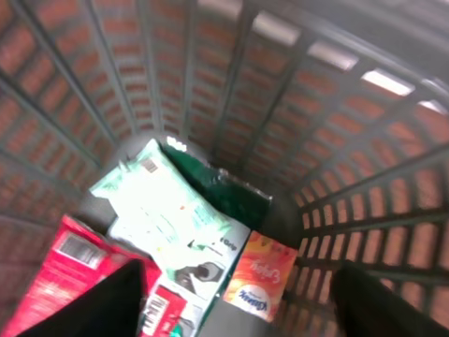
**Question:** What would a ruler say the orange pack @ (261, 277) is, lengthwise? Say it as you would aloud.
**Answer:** Seven centimetres

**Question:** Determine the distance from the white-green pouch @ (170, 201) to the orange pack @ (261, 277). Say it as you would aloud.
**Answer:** Twelve centimetres

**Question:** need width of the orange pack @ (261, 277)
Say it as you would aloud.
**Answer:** Five centimetres

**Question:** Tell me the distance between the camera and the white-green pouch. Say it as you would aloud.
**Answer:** Thirty-one centimetres

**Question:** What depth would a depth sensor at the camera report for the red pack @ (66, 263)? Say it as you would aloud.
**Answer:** Twenty-seven centimetres

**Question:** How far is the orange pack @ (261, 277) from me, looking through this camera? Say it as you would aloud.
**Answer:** Thirty-one centimetres

